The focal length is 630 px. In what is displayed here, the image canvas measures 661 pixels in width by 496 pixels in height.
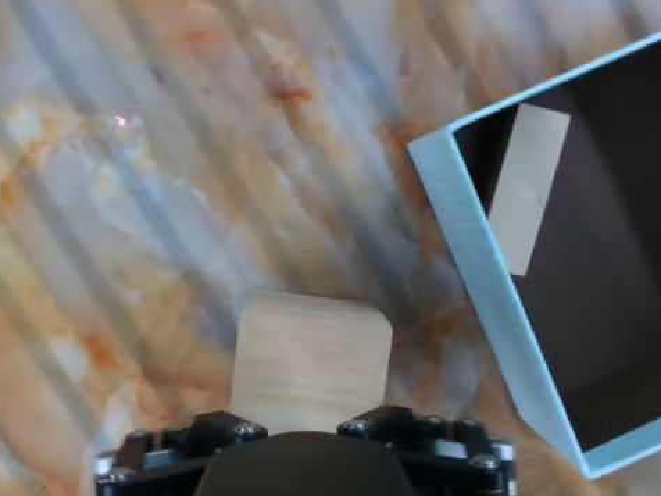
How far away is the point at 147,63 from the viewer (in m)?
0.286

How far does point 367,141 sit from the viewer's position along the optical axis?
29.6cm

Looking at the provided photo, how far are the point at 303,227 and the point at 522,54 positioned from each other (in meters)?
0.130

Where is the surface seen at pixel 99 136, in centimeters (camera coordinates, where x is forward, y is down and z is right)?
(28.7, -5.1, -10.7)

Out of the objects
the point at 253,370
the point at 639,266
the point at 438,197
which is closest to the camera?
the point at 253,370

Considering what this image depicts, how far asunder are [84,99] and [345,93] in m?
0.120

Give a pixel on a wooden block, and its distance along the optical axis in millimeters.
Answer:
(313, 361), 241 millimeters

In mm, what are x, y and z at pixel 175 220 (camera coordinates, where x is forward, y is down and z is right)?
(292, -13, -73)

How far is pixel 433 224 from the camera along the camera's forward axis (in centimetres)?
30.2

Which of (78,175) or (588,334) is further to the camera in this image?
(588,334)

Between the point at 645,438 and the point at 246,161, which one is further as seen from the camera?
the point at 246,161

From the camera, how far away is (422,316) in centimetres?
30.5

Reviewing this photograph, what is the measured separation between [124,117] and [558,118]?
19.7cm

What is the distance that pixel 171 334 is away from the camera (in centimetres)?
29.6

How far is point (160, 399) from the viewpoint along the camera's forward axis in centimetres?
29.8

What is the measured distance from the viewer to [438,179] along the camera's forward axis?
267 mm

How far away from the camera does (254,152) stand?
0.293 metres

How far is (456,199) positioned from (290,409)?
0.105m
